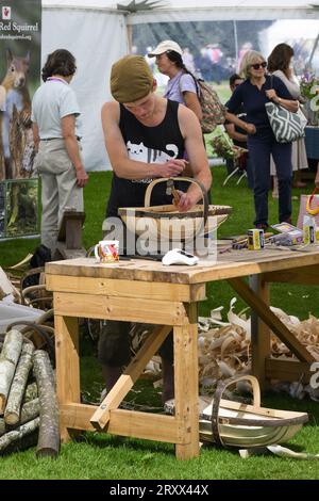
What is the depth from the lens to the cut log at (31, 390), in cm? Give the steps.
Edges: (31, 382), (31, 400)
Real span across the view ≈ 7.5 cm
Span in the image = 400 - 382 = 18 px
Focal length ≈ 1670 px
Distance from the camera = focal length * real span / span in the image = 1670 * 7.5 / 18 = 695.8 cm
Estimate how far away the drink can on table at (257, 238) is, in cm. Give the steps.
Edges: (256, 228), (256, 250)
Real span across the view ≈ 9.7 cm
Span in the image = 250 - 228 = 22 px
Distance from the camera = focal length * real span / span in the image = 1670 * 9.7 / 22 = 736.3 cm
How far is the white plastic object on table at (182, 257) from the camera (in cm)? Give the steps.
Edges: (161, 259), (198, 259)
Real span across the view ≈ 14.5 cm
Span in the image = 198 - 161 = 37 px
Distance from the camera = focal length * real span / span in the image = 1670 * 14.5 / 37 = 654.5 cm
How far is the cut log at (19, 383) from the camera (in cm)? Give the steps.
Edges: (29, 341), (9, 425)
Real span across the view ≈ 36.3 cm
Span in the image = sqrt((29 - 9)^2 + (425 - 341)^2) = 86 px
Distance from the camera = focal length * real span / span in the image = 1670 * 36.3 / 86 = 704.9 cm
